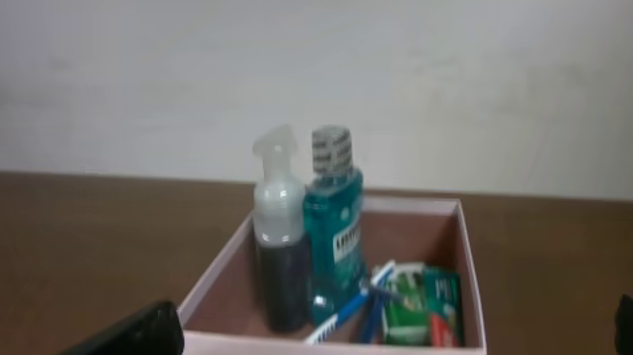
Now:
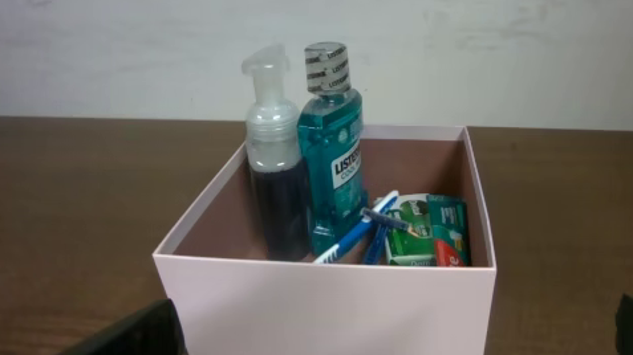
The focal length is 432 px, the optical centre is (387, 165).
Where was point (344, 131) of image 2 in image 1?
[346, 209]
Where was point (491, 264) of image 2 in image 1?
[482, 345]
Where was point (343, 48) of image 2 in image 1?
[347, 133]
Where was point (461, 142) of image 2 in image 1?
[454, 217]
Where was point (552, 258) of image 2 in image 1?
[542, 332]
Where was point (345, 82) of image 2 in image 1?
[348, 165]
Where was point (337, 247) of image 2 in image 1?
[336, 316]
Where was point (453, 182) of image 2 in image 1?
[447, 253]
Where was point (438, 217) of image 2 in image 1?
[433, 290]
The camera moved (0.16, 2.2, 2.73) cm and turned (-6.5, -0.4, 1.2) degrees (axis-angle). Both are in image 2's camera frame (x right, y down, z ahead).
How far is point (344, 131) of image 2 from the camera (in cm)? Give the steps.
Match in image 1: (346, 209)
Lens distortion: small
Corrected for the turn = (346, 209) rotated by (6.5, 0.4, -1.2) degrees = (350, 161)
Disparity in y = 161 - 131 = 30 px
Pixels from centre = 161 - 165 = -4 px
Depth = (focal length * move down - pixels from centre * move ahead) / disparity = (432 * 2.2 - (-4) * 2.73) / 30 = (950.4 - (-10.92)) / 30 = 961.32 / 30 = 32.0 cm
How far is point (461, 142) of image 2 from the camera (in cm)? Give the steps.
Match in image 1: (454, 217)
Lens distortion: small
Corrected for the turn = (454, 217) rotated by (6.5, 0.4, -1.2) degrees = (457, 166)
Disparity in y = 166 - 142 = 24 px
Pixels from centre = 166 - 165 = 1 px
Depth = (focal length * move down - pixels from centre * move ahead) / disparity = (432 * 2.2 - 1 * 2.73) / 24 = (950.4 - 2.73) / 24 = 947.67 / 24 = 39.5 cm
